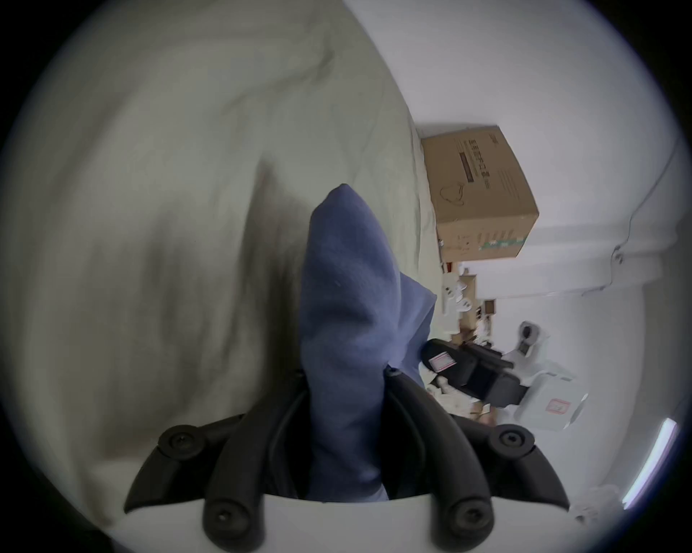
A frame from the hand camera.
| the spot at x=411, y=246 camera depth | 33 cm |
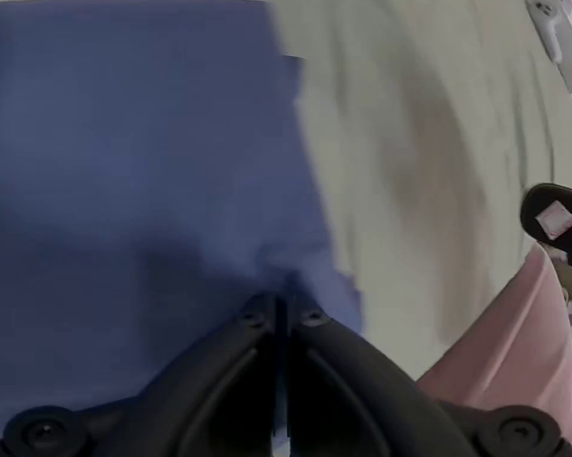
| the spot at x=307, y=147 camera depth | 14 cm |
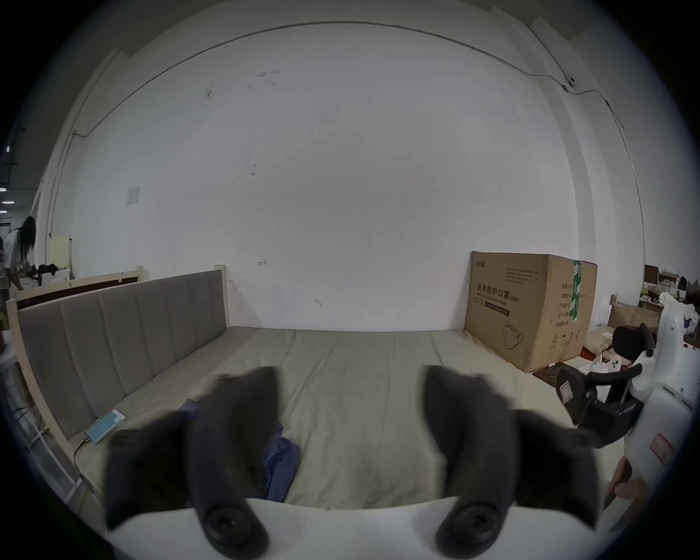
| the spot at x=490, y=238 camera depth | 112 cm |
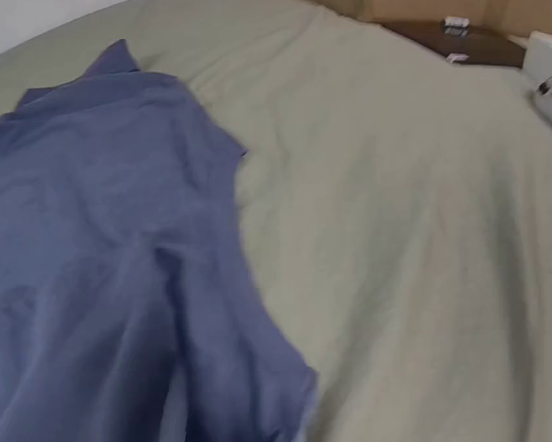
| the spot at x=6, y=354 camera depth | 18 cm |
